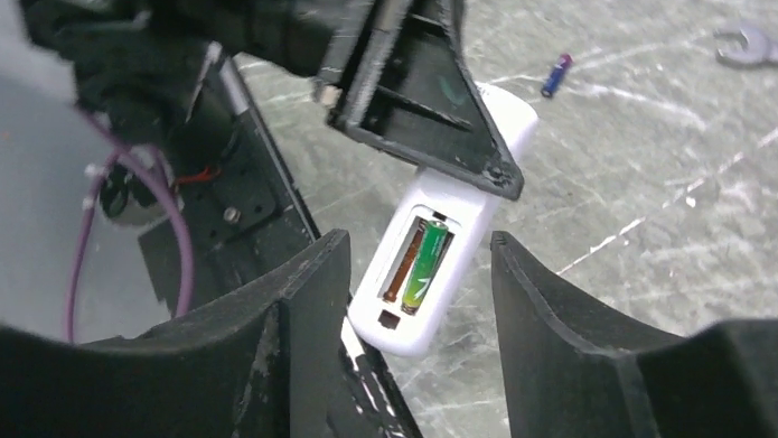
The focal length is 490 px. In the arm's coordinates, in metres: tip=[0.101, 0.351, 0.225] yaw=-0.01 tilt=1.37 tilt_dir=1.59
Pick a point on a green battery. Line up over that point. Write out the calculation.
Green battery: at (436, 235)
Spot straight below the gripper: (469, 350)
Gap right in the picture ~ -0.006 m
Gap up in the picture ~ 0.034 m
Picture right, in the arm's axes = (cos(yaw), sin(yaw)) = (cos(-0.01), sin(-0.01)) = (1.000, -0.010)
Picture up, in the arm's axes = (-sin(yaw), cos(yaw)) = (0.010, 1.000)
Move = gap right * picture right + gap up * picture up = -0.006 * (1.000, -0.010) + 0.034 * (0.010, 1.000) = (-0.006, 0.034) m
Goal = tip + move = (0.101, 0.351) + (-0.006, 0.034) = (0.095, 0.385) m
Length of the move = sqrt((-0.006)**2 + 0.034**2) = 0.035 m
Lined up to begin with (within 0.02 m)? 0.035 >= 0.02, so no
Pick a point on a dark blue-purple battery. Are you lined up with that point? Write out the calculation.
Dark blue-purple battery: at (564, 63)
Spot straight below the gripper: (469, 350)
Gap right in the picture ~ 0.092 m
Gap up in the picture ~ 0.237 m
Picture right, in the arm's axes = (cos(yaw), sin(yaw)) = (cos(-0.01), sin(-0.01)) = (1.000, -0.010)
Picture up, in the arm's axes = (-sin(yaw), cos(yaw)) = (0.010, 1.000)
Move = gap right * picture right + gap up * picture up = 0.092 * (1.000, -0.010) + 0.237 * (0.010, 1.000) = (0.094, 0.236) m
Goal = tip + move = (0.101, 0.351) + (0.094, 0.236) = (0.195, 0.587) m
Length of the move = sqrt(0.094**2 + 0.236**2) = 0.254 m
Lined up (within 0.02 m)? 0.254 >= 0.02, so no
